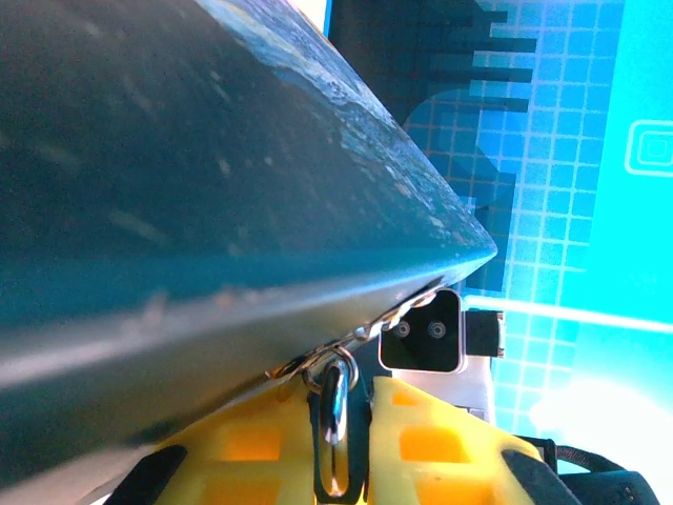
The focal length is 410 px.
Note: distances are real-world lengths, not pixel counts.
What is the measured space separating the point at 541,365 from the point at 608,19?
499mm

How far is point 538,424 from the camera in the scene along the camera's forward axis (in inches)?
23.40

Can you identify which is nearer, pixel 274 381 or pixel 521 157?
pixel 274 381

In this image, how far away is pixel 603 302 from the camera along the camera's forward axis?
0.576 meters

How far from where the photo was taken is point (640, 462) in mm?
571

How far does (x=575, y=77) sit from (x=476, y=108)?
0.141 m

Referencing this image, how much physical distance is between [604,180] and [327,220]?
64.3 cm

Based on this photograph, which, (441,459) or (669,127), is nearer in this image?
(441,459)

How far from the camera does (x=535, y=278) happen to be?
592 millimetres

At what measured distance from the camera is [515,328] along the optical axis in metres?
0.598

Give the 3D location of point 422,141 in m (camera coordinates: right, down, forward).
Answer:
(0.130, -0.167, 0.618)

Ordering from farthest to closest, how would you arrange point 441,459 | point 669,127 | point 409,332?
point 669,127
point 409,332
point 441,459

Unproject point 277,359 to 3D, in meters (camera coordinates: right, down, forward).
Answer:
(-0.010, 0.018, 0.068)

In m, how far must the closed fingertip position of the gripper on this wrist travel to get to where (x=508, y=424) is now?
0.611

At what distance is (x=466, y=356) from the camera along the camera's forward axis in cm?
20.6

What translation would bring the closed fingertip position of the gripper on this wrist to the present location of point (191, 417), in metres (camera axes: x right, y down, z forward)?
(-0.025, -0.007, -0.026)

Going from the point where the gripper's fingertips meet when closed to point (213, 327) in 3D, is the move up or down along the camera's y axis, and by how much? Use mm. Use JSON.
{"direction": "up", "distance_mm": 26}

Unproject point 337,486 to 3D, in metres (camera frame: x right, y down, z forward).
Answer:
(0.000, 0.040, 0.070)

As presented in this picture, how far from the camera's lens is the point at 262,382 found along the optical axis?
0.077 metres

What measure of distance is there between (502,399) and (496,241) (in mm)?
234

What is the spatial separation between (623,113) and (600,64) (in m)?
0.075

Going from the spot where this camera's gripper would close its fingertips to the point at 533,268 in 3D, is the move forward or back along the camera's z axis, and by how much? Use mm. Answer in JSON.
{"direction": "forward", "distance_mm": 499}

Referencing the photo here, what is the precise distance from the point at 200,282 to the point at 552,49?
0.695m

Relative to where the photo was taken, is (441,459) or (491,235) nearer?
(441,459)

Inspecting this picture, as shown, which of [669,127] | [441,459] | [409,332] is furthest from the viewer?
[669,127]

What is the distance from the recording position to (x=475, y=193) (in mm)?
605

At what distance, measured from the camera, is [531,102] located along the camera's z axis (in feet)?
1.930
